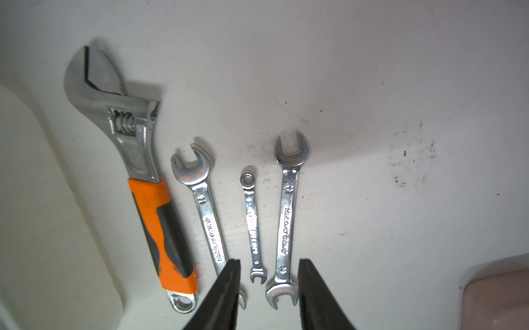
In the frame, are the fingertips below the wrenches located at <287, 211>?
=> Yes.
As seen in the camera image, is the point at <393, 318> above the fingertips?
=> No.
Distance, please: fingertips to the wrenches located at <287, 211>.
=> The Euclidean distance from the gripper fingertips to the wrenches located at <287, 211> is 6.0 centimeters.
